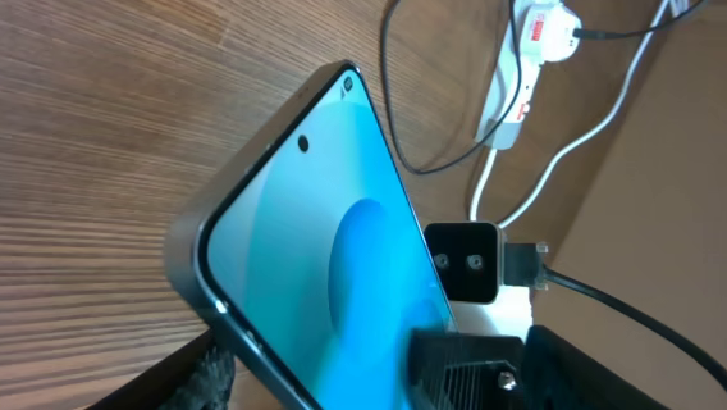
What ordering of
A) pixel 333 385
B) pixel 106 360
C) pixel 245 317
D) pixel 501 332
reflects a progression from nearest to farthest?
pixel 245 317 < pixel 333 385 < pixel 501 332 < pixel 106 360

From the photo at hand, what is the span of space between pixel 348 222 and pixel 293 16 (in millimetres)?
217

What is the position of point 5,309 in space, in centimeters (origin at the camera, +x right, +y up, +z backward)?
(-19.8, -5.8, -23.7)

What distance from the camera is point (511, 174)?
553 millimetres

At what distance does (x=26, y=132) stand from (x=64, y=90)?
1.08 inches

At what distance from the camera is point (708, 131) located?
0.671 meters

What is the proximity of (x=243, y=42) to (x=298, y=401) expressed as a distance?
0.759 feet

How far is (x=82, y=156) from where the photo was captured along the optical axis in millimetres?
229

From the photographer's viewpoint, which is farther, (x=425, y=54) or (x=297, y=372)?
(x=425, y=54)

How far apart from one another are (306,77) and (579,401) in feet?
0.883

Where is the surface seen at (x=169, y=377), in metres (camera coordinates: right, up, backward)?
(-0.032, -0.029, -0.071)

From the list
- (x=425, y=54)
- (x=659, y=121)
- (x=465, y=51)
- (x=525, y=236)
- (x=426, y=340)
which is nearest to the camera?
(x=426, y=340)

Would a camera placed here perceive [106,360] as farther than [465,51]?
No

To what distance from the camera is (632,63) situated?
2.178 feet

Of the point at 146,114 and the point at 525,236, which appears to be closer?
the point at 146,114

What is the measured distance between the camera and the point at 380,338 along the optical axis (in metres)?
0.114

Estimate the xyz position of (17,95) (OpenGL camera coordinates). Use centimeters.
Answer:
(-16.4, 5.2, -20.2)

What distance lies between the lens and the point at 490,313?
0.683 feet

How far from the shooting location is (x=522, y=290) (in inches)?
8.35

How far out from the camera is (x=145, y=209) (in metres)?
0.262

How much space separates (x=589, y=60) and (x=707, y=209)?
1.135 feet

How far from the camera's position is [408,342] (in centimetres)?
13.0

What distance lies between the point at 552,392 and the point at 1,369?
0.306 m
